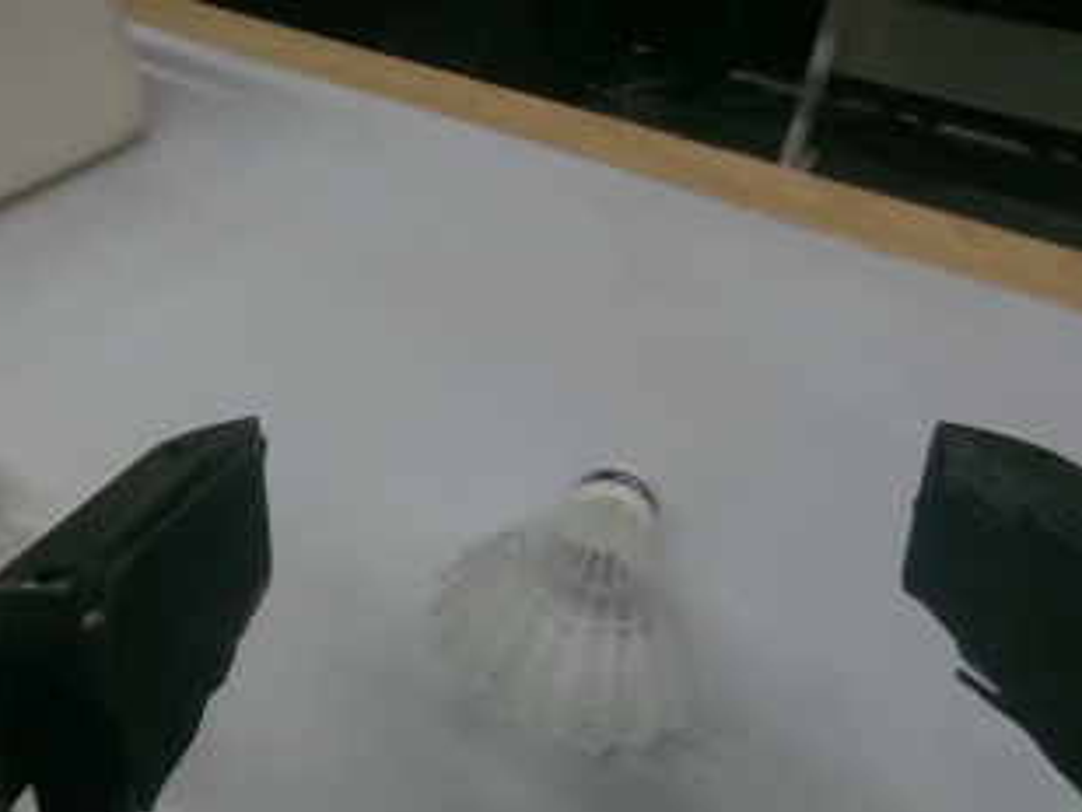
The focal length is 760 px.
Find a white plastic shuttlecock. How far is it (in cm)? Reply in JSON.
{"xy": [565, 638], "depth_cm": 21.1}
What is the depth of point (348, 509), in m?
0.239
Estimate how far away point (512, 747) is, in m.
0.190
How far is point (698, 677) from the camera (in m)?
0.205
